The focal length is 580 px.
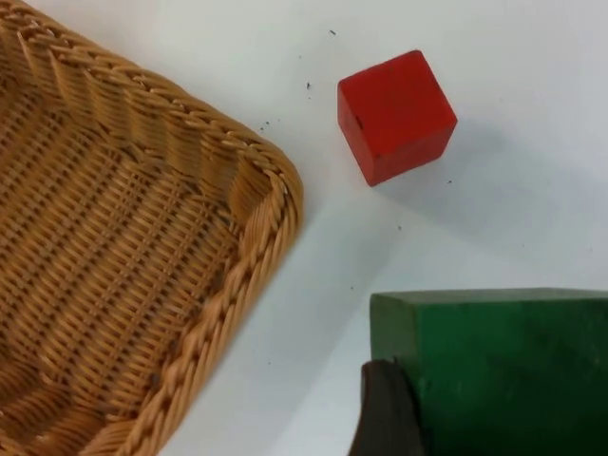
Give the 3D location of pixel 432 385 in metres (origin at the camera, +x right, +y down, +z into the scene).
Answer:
(0.022, 0.024, 0.100)

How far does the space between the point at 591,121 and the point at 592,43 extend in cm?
5.4

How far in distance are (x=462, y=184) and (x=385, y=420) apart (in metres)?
0.279

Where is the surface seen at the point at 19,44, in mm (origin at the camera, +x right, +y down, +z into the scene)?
(-163, -116, 337)

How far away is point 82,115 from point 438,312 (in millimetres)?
312

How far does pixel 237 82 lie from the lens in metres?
0.373

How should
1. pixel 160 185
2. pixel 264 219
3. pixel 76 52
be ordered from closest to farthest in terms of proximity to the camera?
pixel 264 219, pixel 76 52, pixel 160 185

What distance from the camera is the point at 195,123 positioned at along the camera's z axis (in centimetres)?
29.7

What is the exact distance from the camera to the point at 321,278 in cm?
33.9

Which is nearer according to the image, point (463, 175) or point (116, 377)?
point (116, 377)

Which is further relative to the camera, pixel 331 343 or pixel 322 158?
pixel 322 158

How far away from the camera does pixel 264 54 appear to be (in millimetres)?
377

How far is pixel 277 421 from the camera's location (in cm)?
32.0

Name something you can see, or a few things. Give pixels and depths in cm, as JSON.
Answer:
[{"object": "red cube", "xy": [396, 117], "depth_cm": 30.7}, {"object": "green cube", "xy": [495, 370], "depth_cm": 10.1}]

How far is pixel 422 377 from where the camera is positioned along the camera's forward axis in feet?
0.328

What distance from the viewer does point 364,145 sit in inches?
12.35

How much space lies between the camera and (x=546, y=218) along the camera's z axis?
341 mm

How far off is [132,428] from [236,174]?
13.6 centimetres
